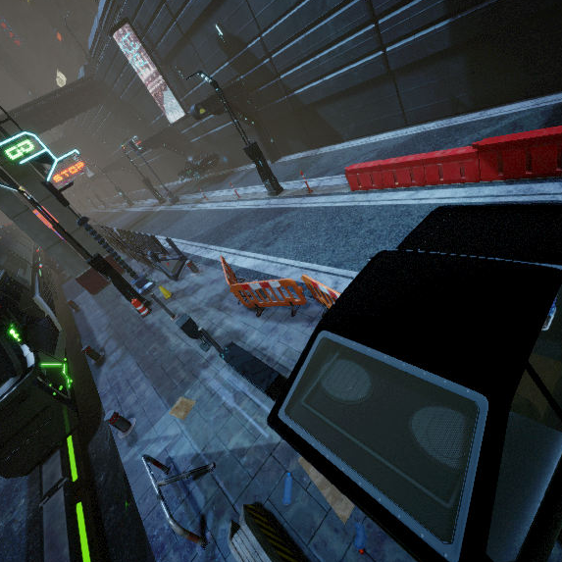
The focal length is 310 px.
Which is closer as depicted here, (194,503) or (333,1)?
(194,503)

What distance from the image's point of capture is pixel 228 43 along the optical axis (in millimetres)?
16620

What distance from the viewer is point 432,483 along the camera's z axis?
7.01 ft

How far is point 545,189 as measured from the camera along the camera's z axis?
20.6 ft

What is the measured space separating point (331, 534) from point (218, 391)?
11.4 feet

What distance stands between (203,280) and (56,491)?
6.54 metres

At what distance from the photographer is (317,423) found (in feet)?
9.49

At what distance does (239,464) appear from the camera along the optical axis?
5175 millimetres

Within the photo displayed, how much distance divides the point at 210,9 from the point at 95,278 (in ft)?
49.2

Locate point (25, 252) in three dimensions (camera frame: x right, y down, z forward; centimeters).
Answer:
(-1949, -225, 2478)

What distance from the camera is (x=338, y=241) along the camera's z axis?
876 centimetres

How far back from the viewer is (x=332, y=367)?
125 inches

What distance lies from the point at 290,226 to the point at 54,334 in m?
9.37

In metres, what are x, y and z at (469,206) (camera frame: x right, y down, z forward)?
(2.66, -1.06, 4.27)

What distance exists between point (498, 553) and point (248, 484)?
384 cm

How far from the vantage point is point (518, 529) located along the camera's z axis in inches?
70.1

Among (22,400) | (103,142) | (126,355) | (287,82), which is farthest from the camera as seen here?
(103,142)

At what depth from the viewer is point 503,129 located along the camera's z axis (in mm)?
8926

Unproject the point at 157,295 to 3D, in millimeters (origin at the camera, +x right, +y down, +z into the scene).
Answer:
(-4733, 531, 12338)

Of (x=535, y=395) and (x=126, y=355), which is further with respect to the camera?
(x=126, y=355)

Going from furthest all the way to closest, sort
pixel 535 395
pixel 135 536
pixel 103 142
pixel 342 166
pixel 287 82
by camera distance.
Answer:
pixel 103 142
pixel 287 82
pixel 342 166
pixel 135 536
pixel 535 395

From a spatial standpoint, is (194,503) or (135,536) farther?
(135,536)

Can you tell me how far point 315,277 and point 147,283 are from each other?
818 cm
